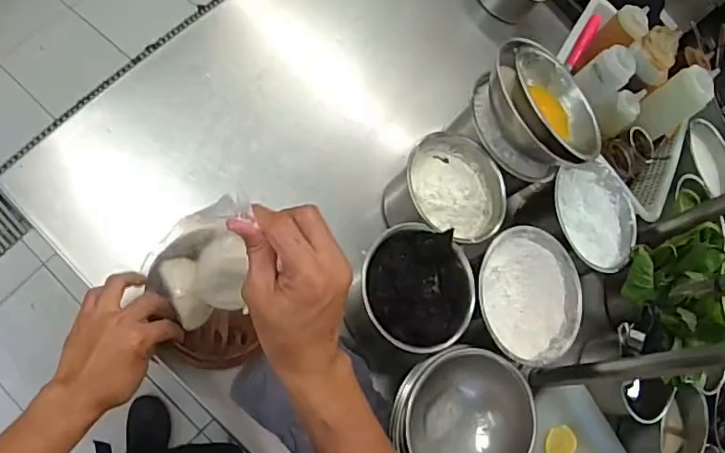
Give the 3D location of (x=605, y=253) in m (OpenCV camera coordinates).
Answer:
(0.362, 0.033, 0.774)

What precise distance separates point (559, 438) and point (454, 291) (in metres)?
0.252

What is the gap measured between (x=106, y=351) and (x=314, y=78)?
0.468 meters

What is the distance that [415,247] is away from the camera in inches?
25.30

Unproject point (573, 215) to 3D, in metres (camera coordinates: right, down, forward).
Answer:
(0.306, -0.018, 0.768)

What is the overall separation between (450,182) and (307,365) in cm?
35.1

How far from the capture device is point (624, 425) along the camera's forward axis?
0.769m

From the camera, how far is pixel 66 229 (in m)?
0.565

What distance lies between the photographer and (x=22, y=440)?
37.0 cm

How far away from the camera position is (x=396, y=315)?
0.618 meters

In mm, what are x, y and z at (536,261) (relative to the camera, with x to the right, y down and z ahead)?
(225, 40, 697)

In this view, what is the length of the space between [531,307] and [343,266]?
39.5cm

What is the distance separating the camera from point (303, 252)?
1.236 ft

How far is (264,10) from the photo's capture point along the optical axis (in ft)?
2.516

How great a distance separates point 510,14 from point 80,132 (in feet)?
2.443

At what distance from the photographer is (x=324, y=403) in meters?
0.401

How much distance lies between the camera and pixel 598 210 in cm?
78.1
